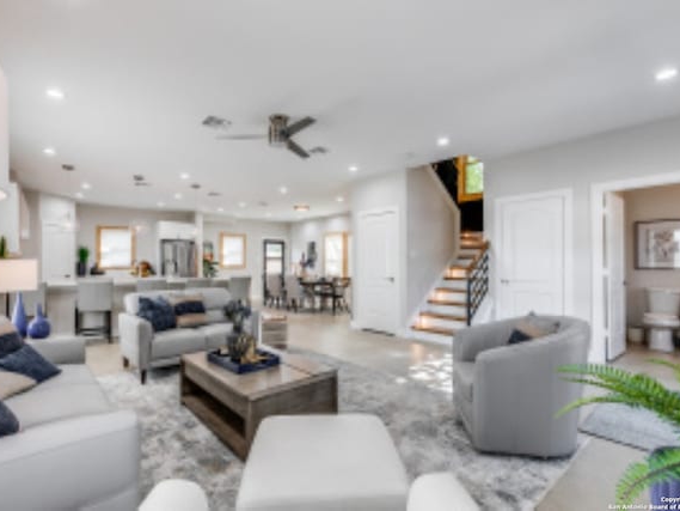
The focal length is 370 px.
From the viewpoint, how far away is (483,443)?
2.40 metres

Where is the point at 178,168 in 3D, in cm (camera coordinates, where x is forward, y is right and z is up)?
(582, -256, 138)

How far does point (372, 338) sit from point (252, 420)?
3942mm

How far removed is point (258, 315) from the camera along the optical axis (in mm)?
4774

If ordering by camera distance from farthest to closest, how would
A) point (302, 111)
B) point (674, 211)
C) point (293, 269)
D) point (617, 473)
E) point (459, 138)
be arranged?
point (293, 269) > point (674, 211) > point (459, 138) > point (302, 111) > point (617, 473)

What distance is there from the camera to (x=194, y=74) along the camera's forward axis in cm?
295

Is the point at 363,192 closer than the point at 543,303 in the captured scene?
No

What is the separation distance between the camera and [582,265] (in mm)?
4710

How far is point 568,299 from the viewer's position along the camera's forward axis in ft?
15.8

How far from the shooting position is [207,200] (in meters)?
8.78

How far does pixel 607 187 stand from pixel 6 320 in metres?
6.03

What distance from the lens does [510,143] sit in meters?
4.83

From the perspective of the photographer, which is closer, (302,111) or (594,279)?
(302,111)

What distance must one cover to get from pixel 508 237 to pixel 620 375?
15.3ft

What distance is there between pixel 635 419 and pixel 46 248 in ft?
31.9

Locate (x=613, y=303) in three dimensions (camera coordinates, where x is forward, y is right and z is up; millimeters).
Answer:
(4831, 3455, -604)

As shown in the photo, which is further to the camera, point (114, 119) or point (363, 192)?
point (363, 192)

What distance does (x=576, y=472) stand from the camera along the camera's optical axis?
2275 mm

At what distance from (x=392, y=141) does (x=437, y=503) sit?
429cm

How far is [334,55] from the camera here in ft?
8.91

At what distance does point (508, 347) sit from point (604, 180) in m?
3.34

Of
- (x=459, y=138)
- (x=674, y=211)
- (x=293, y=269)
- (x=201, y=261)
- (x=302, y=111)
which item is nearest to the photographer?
(x=302, y=111)

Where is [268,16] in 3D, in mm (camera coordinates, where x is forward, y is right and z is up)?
(2268, -441, 1462)
